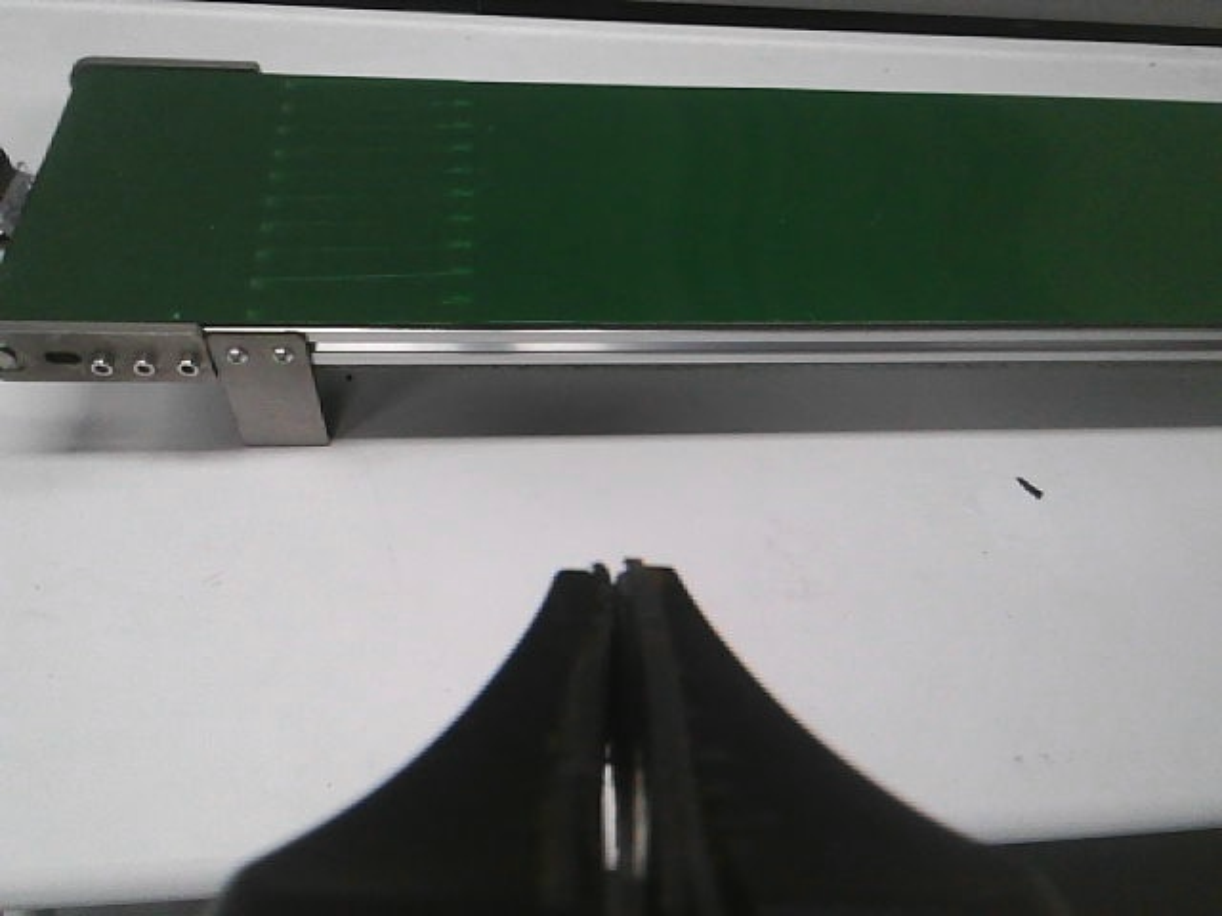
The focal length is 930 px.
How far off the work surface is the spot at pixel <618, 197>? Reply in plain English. Measured up from the work surface, the spot at pixel <618, 197> is at 70 mm.
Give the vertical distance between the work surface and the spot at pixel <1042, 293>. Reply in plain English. The spot at pixel <1042, 293> is 71 mm above the work surface.
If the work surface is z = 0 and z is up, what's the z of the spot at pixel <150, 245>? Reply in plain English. The spot at pixel <150, 245> is 69 mm above the work surface.
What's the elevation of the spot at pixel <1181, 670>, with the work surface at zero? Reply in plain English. Measured up from the work surface, the spot at pixel <1181, 670> is at 0 mm.
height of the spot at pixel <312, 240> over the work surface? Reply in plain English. Measured up from the work surface, the spot at pixel <312, 240> is at 69 mm.
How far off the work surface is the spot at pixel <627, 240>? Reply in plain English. Relative to the work surface, the height of the spot at pixel <627, 240> is 70 mm.
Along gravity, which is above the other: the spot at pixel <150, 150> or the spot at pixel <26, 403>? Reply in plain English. Of the spot at pixel <150, 150> and the spot at pixel <26, 403>, the spot at pixel <150, 150> is higher.
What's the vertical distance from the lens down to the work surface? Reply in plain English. The lens's height over the work surface is 330 mm.
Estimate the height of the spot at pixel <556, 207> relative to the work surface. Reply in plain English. The spot at pixel <556, 207> is 69 mm above the work surface.
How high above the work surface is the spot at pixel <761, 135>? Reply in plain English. Measured up from the work surface, the spot at pixel <761, 135> is at 71 mm.
